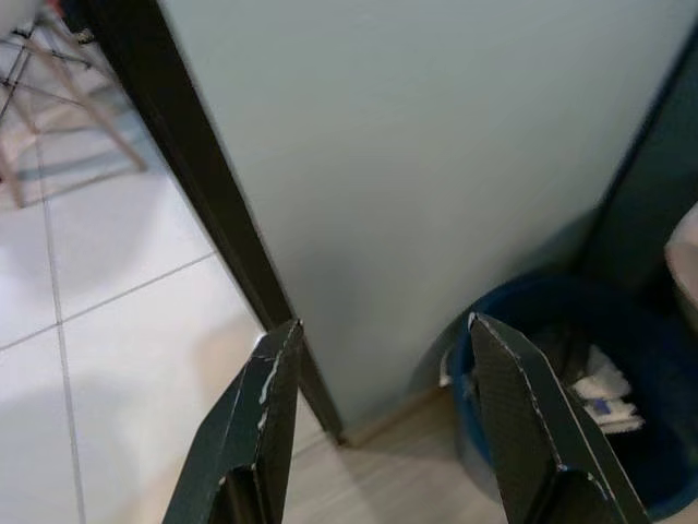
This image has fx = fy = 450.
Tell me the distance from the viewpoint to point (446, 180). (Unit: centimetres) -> 39
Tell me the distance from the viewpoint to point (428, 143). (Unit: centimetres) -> 34
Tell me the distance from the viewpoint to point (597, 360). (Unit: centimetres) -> 65
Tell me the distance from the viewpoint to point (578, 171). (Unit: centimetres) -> 50
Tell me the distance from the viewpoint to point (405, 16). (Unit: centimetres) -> 25
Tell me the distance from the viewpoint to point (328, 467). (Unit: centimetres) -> 78
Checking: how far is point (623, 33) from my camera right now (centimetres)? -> 36
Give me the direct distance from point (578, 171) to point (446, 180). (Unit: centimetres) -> 21
